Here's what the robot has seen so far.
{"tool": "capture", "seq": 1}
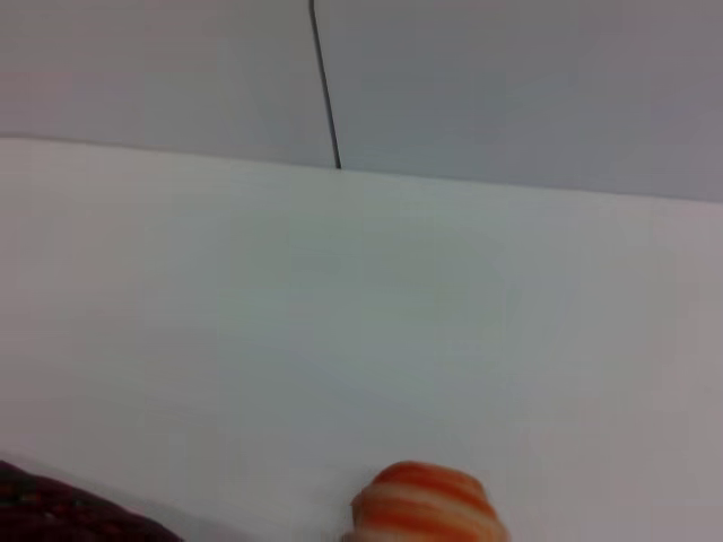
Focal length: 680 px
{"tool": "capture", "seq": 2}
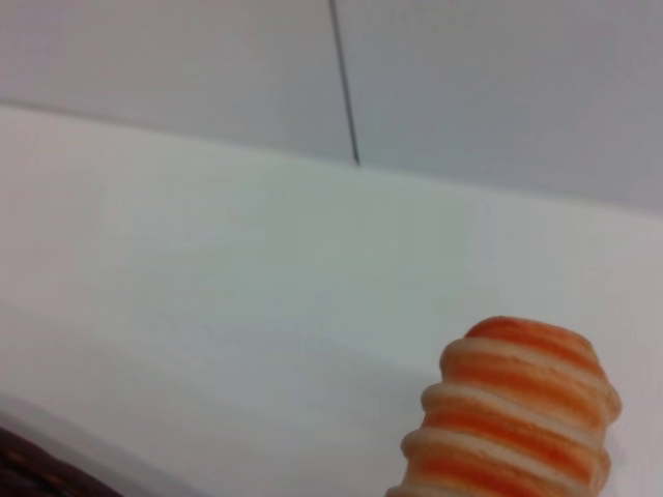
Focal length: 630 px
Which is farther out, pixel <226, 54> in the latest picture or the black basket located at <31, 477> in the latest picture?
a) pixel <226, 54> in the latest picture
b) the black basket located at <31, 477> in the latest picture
a
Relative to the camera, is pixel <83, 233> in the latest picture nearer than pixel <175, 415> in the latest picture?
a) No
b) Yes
a
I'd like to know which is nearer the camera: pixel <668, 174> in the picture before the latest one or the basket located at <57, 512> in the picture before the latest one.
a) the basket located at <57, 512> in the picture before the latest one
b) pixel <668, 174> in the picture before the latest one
a
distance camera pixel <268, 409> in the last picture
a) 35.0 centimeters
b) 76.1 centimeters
a
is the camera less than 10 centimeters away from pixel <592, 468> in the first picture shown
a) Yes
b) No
b
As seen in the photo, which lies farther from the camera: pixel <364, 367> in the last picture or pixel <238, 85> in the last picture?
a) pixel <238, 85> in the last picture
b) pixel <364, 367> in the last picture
a
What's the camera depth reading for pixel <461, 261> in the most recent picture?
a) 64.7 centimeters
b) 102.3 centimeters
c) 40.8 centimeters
c
